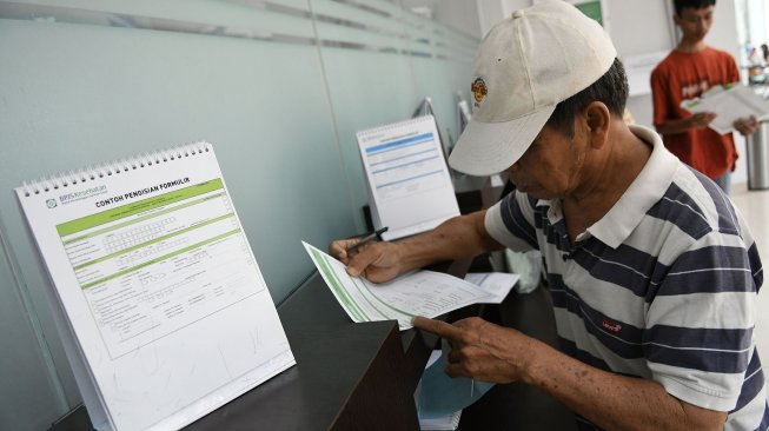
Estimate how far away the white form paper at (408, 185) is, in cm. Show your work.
Opposite edges: (393, 123), (419, 233)
Physical size ~ 31.3 cm
Apparent size = sqrt((419 - 393)**2 + (233 - 123)**2) = 113 px
Focal length ~ 540 px
Distance from the camera = focal length * physical size / apparent size = 540 * 31.3 / 113 = 149.6 cm
